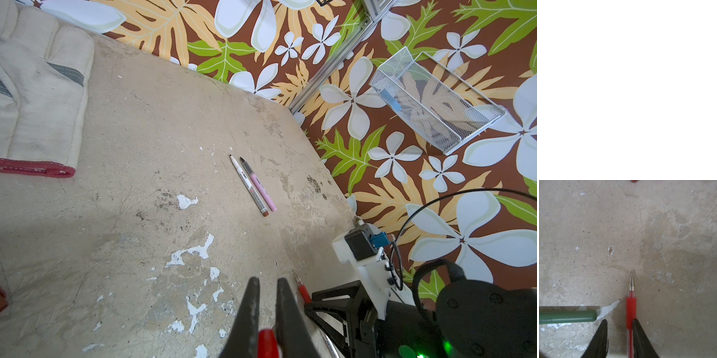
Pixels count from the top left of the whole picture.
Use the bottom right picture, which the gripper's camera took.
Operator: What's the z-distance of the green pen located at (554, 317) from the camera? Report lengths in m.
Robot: 0.095 meters
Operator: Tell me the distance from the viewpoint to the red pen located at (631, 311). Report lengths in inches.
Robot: 4.0 inches
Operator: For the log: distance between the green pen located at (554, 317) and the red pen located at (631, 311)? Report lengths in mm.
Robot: 79 millimeters
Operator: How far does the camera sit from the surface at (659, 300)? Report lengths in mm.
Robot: 113 millimeters
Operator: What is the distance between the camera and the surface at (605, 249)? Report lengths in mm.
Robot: 110 millimeters
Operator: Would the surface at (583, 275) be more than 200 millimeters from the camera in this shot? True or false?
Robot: False
